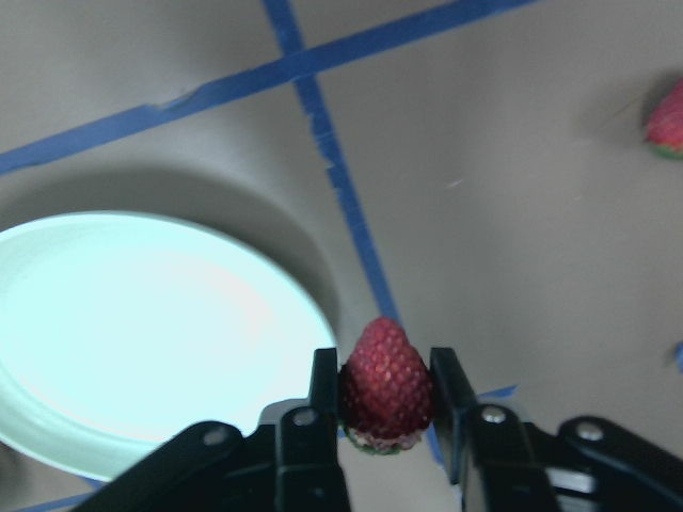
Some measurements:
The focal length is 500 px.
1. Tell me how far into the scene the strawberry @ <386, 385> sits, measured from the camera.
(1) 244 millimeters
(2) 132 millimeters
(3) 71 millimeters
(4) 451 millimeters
(2) 132 millimeters
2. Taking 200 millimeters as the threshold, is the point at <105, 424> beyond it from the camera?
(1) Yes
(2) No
(1) Yes
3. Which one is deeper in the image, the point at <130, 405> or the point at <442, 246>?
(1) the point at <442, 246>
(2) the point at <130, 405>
(2) the point at <130, 405>
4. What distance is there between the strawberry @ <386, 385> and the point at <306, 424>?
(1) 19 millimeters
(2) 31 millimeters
(2) 31 millimeters
